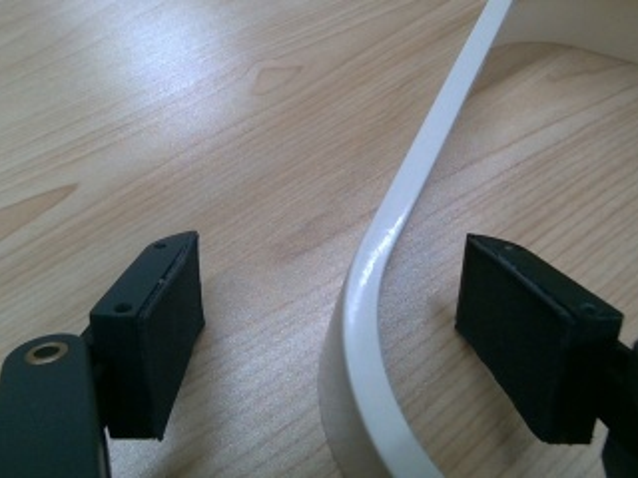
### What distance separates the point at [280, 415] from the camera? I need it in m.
roughly 0.095 m

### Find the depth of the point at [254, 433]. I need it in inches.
roughly 3.7 in

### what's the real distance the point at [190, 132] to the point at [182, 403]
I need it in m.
roughly 0.082 m

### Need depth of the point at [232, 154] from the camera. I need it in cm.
roughly 13.1 cm

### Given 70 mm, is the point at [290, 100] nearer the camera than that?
no

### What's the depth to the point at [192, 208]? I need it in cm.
roughly 12.1 cm

